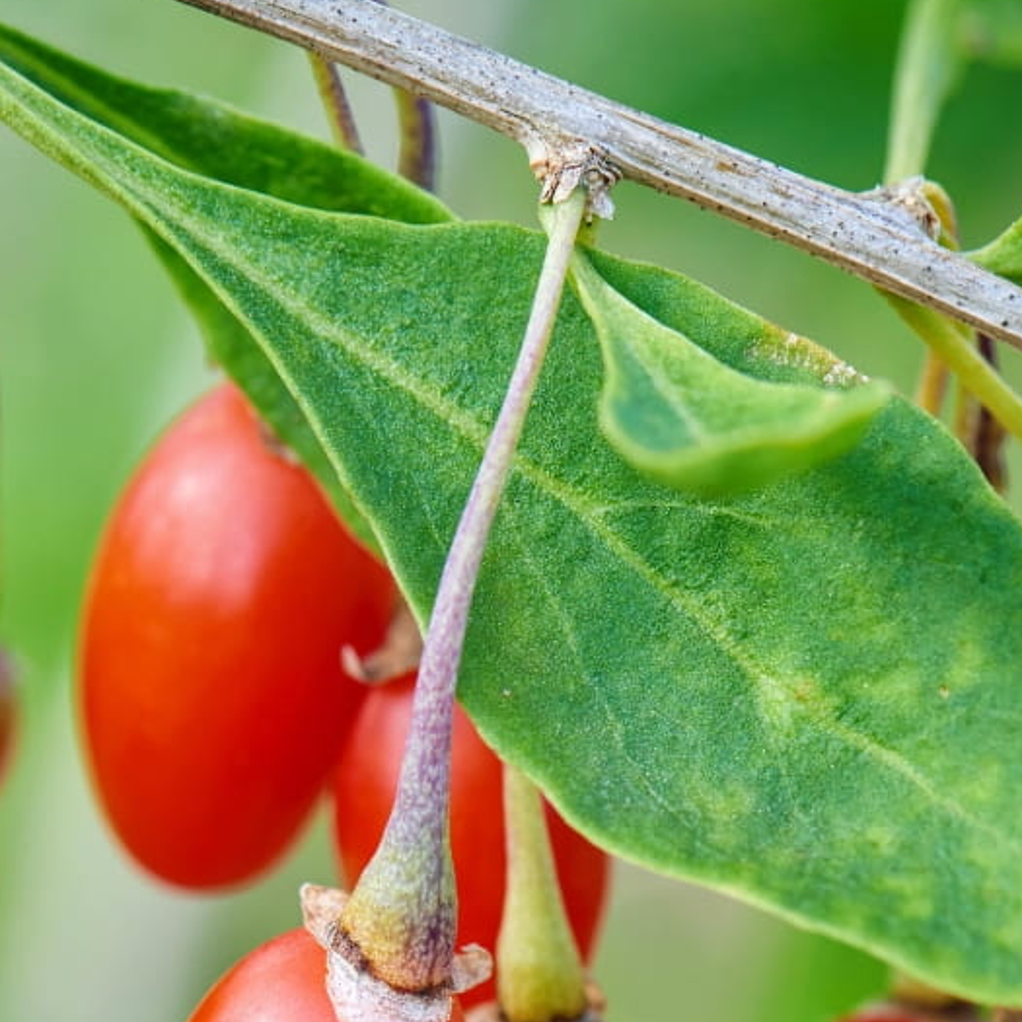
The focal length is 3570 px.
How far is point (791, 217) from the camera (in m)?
0.119
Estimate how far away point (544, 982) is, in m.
0.125
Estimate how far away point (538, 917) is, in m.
0.126
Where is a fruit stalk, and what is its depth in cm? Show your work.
Position in the image: (417, 820)
Opposite edges: (388, 984), (581, 183)
Apparent span = sqrt((581 - 388)**2 + (984 - 183)**2) = 824 px
Actual span ~ 2.6 cm
Depth = focal length * actual span / apparent span = 3570 * 2.6 / 824 = 11.3 cm
